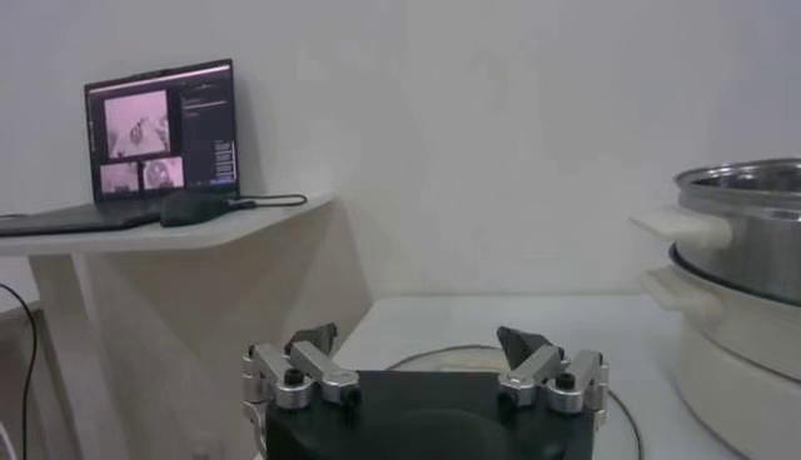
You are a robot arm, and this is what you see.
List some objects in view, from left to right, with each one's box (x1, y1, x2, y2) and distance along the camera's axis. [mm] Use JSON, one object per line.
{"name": "black laptop", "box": [0, 60, 239, 236], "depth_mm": 787}
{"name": "black computer mouse", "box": [160, 190, 233, 228], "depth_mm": 514}
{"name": "stainless steel steamer pot", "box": [632, 159, 801, 306], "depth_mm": 297}
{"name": "white electric pot", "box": [642, 265, 801, 386], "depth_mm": 293}
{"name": "white electric pot", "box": [678, 321, 801, 460], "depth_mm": 309}

